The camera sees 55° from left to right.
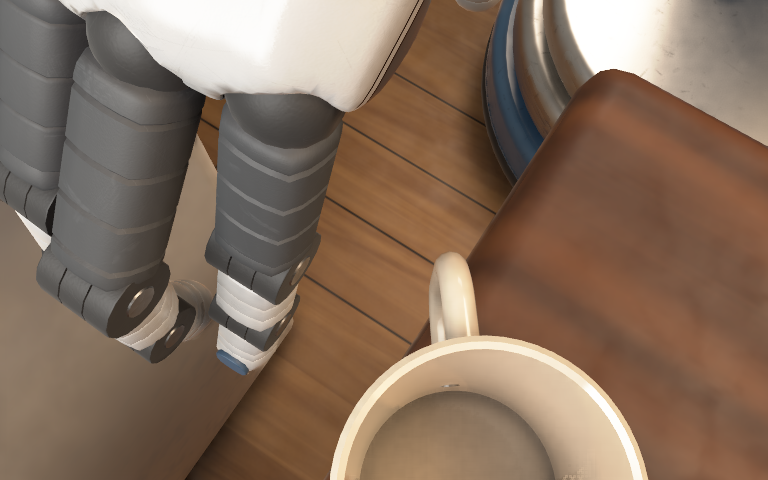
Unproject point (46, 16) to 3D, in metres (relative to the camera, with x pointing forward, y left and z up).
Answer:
(0.149, 0.068, 0.045)

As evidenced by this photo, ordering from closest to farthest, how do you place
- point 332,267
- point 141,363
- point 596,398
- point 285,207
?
point 285,207, point 596,398, point 141,363, point 332,267

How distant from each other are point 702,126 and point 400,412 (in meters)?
0.20

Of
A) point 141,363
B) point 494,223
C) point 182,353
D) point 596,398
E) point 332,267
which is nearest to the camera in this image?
point 596,398

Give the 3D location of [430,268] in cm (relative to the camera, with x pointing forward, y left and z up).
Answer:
(110.5, -7.0, -4.3)

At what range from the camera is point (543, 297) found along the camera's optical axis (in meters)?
0.32

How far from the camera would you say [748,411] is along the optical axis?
0.31 metres

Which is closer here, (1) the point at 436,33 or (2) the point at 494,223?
(2) the point at 494,223

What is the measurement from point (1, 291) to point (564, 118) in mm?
305

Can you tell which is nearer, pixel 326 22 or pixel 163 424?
pixel 326 22

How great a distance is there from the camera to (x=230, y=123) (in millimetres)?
145

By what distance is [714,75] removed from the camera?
86.9 centimetres

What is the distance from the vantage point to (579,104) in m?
0.36

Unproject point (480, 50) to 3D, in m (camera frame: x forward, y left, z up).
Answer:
(1.222, -0.160, 0.314)

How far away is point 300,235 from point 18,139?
6.9cm

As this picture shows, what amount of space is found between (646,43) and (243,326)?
2.615 ft

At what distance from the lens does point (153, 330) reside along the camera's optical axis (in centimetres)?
20.6

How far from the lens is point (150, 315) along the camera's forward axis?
0.647 ft

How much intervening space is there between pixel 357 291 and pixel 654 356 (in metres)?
0.80

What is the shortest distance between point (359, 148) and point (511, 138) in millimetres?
257

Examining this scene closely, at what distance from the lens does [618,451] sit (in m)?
0.22

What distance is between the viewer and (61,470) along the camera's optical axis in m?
0.60
